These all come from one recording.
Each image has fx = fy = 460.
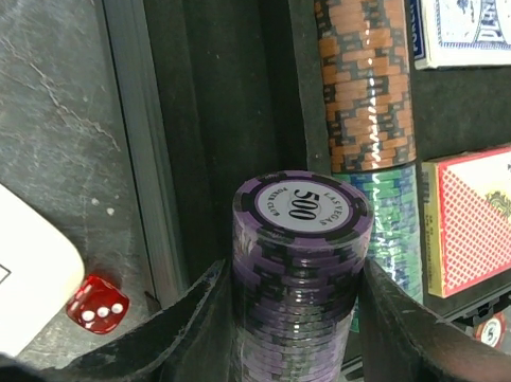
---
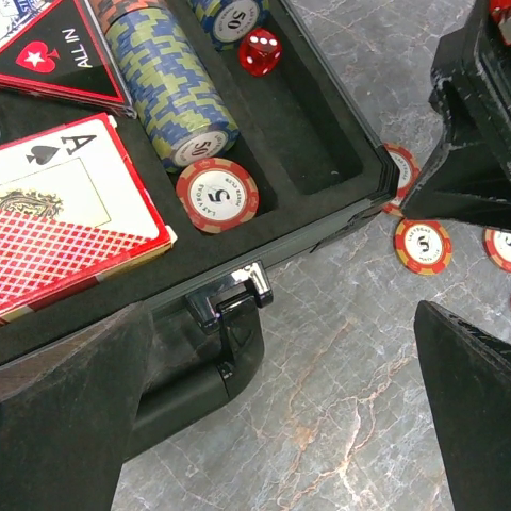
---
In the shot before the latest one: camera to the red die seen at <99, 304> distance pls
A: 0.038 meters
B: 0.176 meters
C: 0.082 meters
B: 0.176 meters

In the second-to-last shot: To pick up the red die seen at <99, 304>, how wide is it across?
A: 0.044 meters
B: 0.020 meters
B: 0.020 meters

